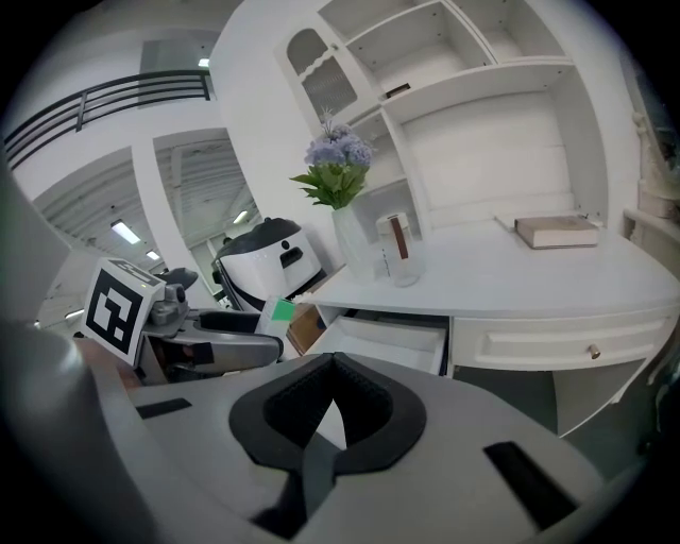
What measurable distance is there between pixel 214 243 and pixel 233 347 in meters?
5.933

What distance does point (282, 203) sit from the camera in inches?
46.41

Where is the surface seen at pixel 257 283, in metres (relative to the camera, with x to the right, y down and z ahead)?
(-0.412, 0.056, 0.764)

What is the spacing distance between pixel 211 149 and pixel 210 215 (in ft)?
9.405

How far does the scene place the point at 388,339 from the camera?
438mm

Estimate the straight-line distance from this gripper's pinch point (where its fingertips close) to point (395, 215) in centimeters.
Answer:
27.8

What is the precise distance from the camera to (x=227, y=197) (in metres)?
3.310

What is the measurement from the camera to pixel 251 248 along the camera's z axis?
74.1 centimetres

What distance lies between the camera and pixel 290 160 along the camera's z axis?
92.7 centimetres

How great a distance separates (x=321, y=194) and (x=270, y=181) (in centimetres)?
108.8

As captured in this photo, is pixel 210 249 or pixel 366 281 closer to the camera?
pixel 366 281

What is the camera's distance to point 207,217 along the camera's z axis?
11.996 feet

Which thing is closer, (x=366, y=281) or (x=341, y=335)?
(x=366, y=281)

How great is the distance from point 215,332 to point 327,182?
32.4 cm

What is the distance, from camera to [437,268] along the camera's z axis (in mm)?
363

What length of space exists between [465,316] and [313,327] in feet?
1.721

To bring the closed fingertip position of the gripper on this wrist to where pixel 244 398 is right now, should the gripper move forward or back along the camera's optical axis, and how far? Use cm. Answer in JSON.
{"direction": "back", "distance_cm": 5.5}

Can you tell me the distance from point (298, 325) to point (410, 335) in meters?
0.389

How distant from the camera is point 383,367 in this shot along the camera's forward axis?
83mm

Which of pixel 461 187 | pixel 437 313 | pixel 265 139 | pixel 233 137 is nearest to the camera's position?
pixel 437 313

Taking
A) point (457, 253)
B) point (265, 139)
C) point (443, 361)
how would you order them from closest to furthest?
1. point (443, 361)
2. point (457, 253)
3. point (265, 139)

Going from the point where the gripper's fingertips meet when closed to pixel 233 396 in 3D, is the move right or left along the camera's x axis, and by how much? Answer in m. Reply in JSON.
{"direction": "left", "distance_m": 0.038}

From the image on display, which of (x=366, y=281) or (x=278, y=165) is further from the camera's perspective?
(x=278, y=165)

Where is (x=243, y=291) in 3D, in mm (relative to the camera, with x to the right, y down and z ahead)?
(-514, 105, 794)

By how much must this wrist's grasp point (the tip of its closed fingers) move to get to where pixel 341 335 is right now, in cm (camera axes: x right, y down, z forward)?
(1.7, 16.8, 43.3)

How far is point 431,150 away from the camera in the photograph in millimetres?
524

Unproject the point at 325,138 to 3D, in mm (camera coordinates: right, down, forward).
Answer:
(-27, -273, 271)
